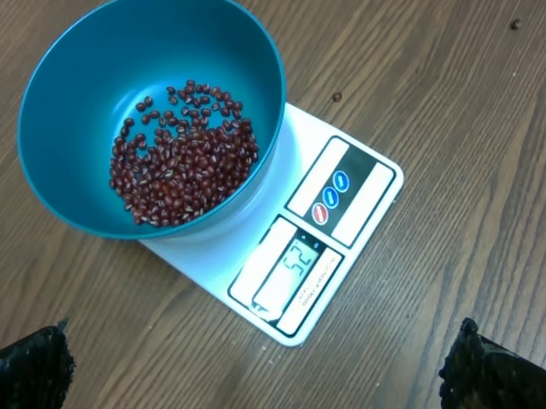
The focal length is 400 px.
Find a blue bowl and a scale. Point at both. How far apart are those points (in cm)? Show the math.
Blue bowl: at (164, 37), depth ≈ 28.4 cm
Scale: at (270, 259), depth ≈ 27.8 cm
Gap across the image ≈ 17.6 cm
Depth gap = 28.4 − 27.8 = 0.6 cm
Distance = √(gap across the image² + depth gap²) = √(17.6² + 0.6²) = 17.6 cm
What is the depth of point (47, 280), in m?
0.32
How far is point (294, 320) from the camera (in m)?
0.27
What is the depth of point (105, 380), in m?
0.29
